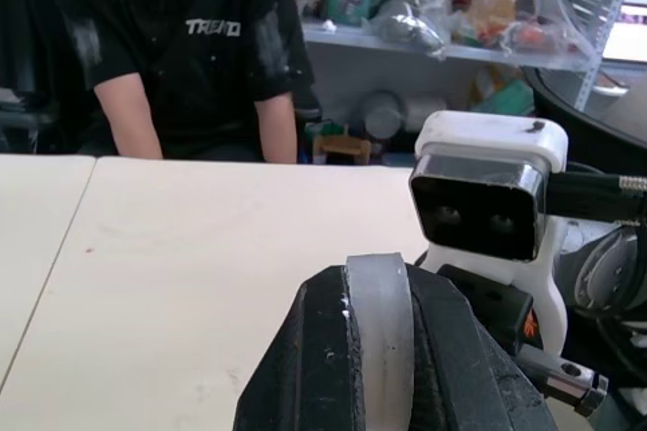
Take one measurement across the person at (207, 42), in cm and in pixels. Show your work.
Real span ~ 39.6 cm
Edge pixels: (73, 42), (304, 42)
Span in pixels = 304 - 73 = 231 px
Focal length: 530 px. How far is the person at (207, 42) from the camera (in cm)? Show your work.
Distance = focal length * real span / span in pixels = 530 * 39.6 / 231 = 90.9 cm
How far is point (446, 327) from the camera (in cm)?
7.6
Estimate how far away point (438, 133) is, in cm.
17.3
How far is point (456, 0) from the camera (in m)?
1.391
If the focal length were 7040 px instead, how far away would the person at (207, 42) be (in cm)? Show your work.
Distance = focal length * real span / span in pixels = 7040 * 39.6 / 231 = 1206.9 cm
